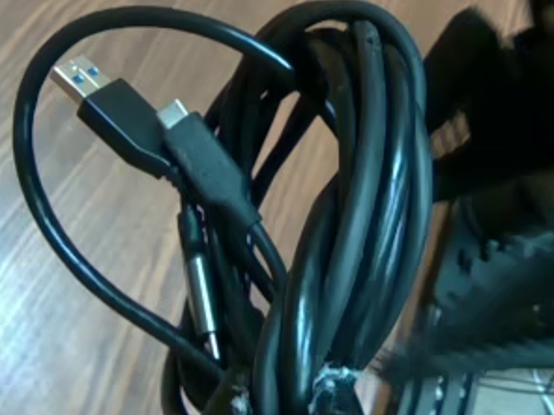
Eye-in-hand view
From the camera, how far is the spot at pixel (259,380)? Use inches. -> It's roughly 3.6 in from the lens.
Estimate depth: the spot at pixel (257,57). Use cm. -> It's roughly 14.2 cm from the lens.
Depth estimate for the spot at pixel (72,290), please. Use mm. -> Depth: 399 mm.
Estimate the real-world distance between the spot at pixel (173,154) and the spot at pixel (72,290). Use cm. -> 28.0 cm
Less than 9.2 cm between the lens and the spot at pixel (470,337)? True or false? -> false
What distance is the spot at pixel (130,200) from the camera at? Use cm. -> The depth is 43.2 cm.
